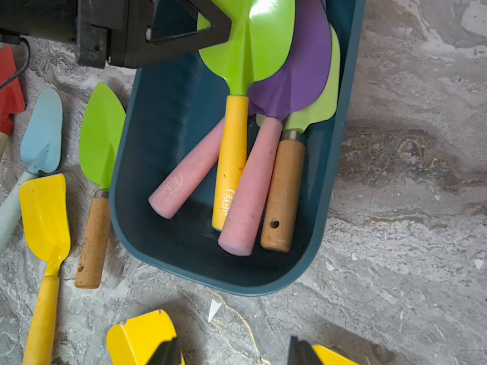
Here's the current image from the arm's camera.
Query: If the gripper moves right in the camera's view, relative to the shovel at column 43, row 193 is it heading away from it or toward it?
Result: away from it
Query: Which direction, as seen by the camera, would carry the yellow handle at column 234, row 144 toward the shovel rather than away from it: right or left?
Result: left
